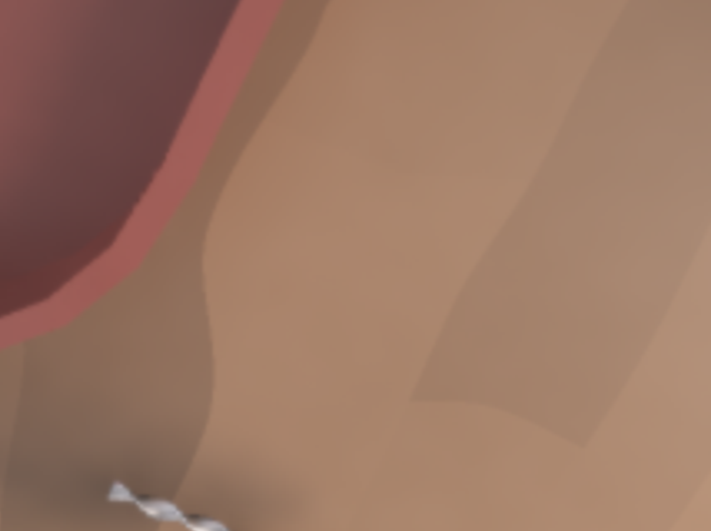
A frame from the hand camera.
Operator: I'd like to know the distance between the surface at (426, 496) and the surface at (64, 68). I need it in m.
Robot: 0.095 m.
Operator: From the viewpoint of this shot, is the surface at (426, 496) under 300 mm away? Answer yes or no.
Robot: Yes.
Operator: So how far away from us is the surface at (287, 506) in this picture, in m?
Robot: 0.123 m.
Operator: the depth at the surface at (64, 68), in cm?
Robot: 8.7 cm.
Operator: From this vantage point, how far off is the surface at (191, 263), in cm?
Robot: 10.4 cm.
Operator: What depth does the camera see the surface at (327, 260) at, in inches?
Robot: 4.2 in.
